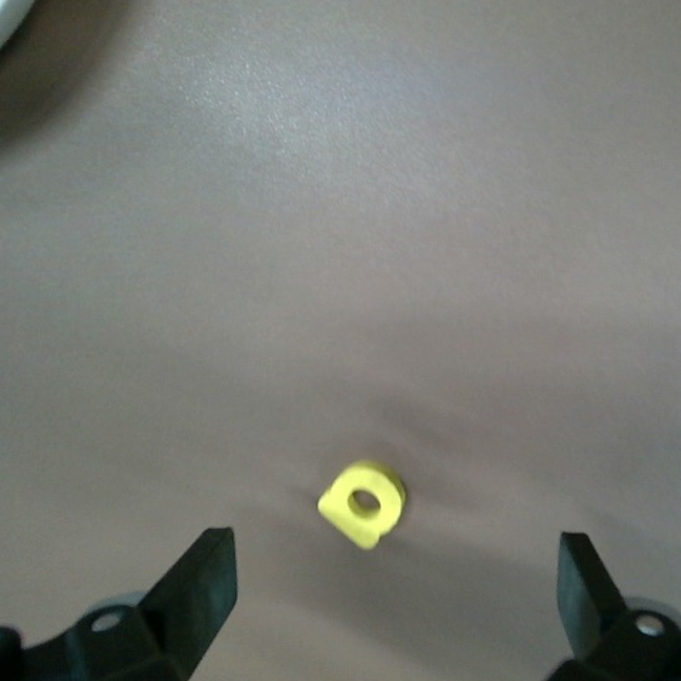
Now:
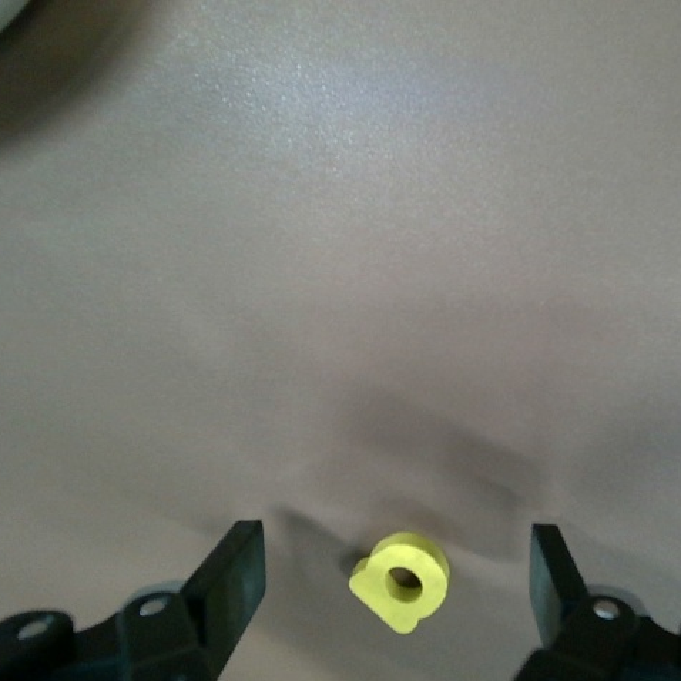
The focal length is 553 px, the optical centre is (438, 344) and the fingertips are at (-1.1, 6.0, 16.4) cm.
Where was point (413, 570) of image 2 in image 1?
[372, 491]
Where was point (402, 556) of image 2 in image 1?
[362, 479]
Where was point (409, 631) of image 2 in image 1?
[372, 547]
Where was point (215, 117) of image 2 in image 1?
[181, 113]
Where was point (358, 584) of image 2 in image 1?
[325, 507]
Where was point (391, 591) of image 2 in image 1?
[353, 511]
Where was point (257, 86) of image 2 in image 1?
[213, 85]
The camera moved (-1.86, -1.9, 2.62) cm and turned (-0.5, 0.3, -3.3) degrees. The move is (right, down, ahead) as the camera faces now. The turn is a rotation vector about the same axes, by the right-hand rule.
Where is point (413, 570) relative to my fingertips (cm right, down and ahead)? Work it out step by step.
In image 1: (372, 491)
Lens distortion: small
Corrected for the turn = (372, 491) rotated by (0.5, -0.3, 3.3) degrees = (361, 482)
Shift in y = 482 − 570 = -88 px
Pixels from centre = 482 − 344 = 138 px
Depth = (focal length × move down − pixels from centre × move ahead) / shift = (553 × (-1.9) − 138 × 2.62) / (-88) = (-1050.7 − 361.56) / (-88) = -1412.26 / (-88) = 16.0 cm
Right of the camera = (x − centre x) × depth / focal length = (413 − 438) × 16.0 / 553 = -0.7 cm
Down from the camera = (y − centre y) × depth / focal length = (570 − 344) × 16.0 / 553 = 6.5 cm
From the fingertips = (right, down, depth) − fingertips = (-0.7, 6.5, 16.0) − (-1.1, 6.0, 16.4) = (0.4, 0.5, -0.4) cm
Between the fingers? yes
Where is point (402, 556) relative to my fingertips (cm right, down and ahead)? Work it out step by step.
In image 1: (362, 479)
Lens distortion: small
Corrected for the turn = (362, 479) rotated by (0.5, -0.3, 3.3) degrees = (352, 469)
Shift in y = 469 − 556 = -87 px
Pixels from centre = 469 − 344 = 125 px
Depth = (focal length × move down − pixels from centre × move ahead) / shift = (553 × (-1.9) − 125 × 2.62) / (-87) = (-1050.7 − 327.5) / (-87) = -1378.2 / (-87) = 15.8 cm
Right of the camera = (x − centre x) × depth / focal length = (402 − 438) × 15.8 / 553 = -1.0 cm
Down from the camera = (y − centre y) × depth / focal length = (556 − 344) × 15.8 / 553 = 6.1 cm
From the fingertips = (right, down, depth) − fingertips = (-1.0, 6.1, 15.8) − (-1.1, 6.0, 16.4) = (0.1, 0.1, -0.6) cm
Between the fingers? yes
